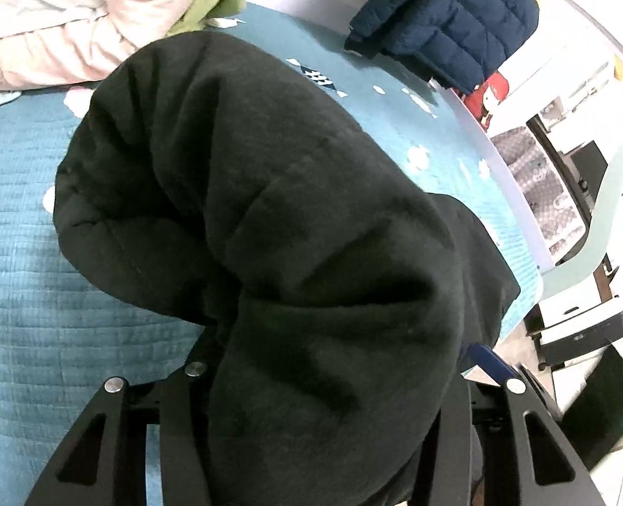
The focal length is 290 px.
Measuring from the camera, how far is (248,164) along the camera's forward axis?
74mm

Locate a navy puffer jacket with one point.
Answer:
(450, 14)

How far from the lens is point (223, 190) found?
75 mm

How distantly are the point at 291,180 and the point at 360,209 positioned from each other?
0.020 metres

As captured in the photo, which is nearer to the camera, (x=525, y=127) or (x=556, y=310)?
(x=525, y=127)

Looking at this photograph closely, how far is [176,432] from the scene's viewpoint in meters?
0.051

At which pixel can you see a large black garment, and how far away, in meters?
[269,176], 0.073 meters

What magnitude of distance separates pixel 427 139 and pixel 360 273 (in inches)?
33.06

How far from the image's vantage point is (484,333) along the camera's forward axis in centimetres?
34.0

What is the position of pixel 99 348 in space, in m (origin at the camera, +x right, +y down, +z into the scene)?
(-0.192, 0.089, 0.193)

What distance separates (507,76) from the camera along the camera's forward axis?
4.069 feet

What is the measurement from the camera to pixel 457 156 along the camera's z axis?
0.832 metres

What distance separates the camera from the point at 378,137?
0.596m

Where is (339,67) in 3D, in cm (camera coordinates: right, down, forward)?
(7.9, -53.5, 69.6)

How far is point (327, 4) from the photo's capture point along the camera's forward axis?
732 mm

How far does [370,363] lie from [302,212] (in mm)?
41

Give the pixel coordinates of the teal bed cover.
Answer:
(15, 268)

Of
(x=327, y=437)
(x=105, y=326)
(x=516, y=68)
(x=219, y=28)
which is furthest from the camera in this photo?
(x=516, y=68)

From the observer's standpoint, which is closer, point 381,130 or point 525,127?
point 381,130

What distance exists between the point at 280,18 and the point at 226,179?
992 mm
